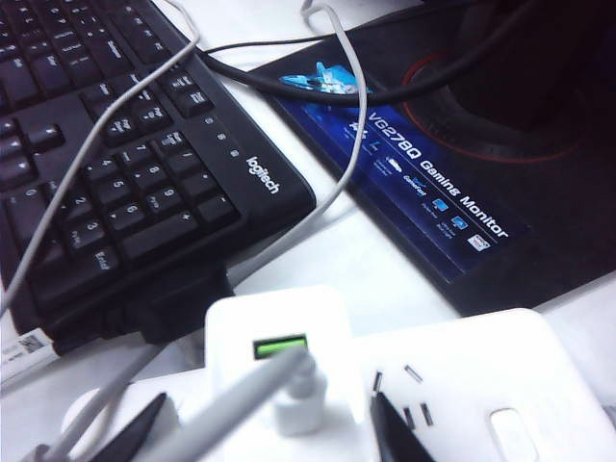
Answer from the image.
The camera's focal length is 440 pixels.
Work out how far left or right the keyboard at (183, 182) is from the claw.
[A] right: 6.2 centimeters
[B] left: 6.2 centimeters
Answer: B
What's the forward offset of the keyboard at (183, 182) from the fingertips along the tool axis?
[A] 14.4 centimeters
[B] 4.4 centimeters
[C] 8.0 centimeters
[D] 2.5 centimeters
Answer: A
